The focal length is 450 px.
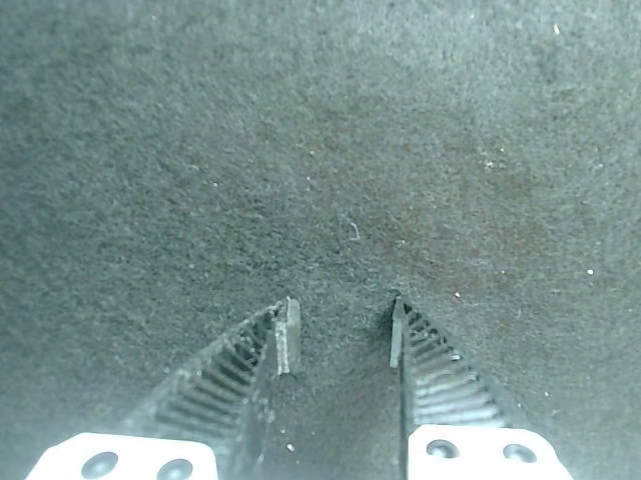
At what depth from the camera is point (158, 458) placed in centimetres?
8.4

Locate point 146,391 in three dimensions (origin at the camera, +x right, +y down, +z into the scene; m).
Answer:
(-0.051, 0.048, 0.138)

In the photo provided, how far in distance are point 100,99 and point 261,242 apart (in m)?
0.059

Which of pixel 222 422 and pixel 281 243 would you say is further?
pixel 281 243

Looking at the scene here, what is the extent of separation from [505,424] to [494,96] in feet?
0.275

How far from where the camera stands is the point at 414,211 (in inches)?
5.33

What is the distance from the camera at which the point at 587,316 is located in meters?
0.137

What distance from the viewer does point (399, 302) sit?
13.6 cm

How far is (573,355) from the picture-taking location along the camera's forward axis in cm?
13.6

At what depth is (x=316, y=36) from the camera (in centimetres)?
12.7

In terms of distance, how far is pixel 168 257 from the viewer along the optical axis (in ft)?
0.436

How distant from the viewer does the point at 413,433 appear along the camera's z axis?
9.2cm

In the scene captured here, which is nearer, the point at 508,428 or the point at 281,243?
the point at 508,428

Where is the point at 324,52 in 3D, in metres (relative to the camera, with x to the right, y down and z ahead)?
(0.002, -0.051, 0.128)

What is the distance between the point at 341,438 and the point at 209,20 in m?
0.129

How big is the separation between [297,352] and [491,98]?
0.302ft

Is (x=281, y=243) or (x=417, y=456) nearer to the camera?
(x=417, y=456)

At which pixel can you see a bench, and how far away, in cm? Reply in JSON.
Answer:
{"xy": [321, 119], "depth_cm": 13.0}
